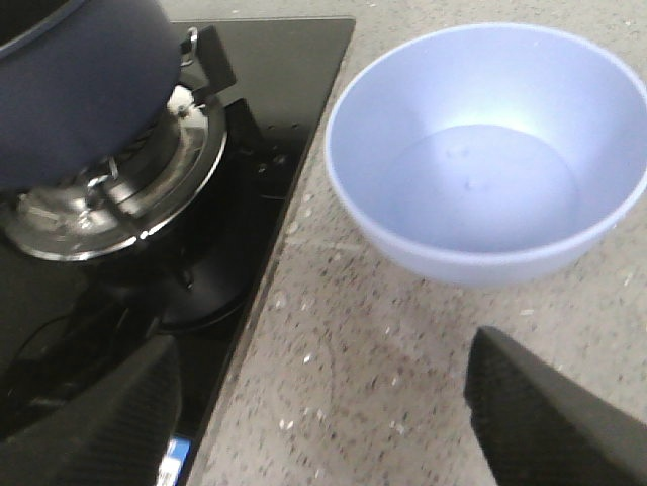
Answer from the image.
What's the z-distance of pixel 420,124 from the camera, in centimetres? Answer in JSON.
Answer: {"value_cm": 29.7}
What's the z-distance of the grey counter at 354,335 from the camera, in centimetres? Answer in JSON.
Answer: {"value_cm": 26.5}
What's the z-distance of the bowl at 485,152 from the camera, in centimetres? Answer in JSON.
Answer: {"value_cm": 29.3}
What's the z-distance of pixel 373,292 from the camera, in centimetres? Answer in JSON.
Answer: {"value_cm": 27.7}
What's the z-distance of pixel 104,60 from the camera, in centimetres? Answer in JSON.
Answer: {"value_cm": 25.1}
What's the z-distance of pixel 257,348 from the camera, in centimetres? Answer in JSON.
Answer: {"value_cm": 27.3}
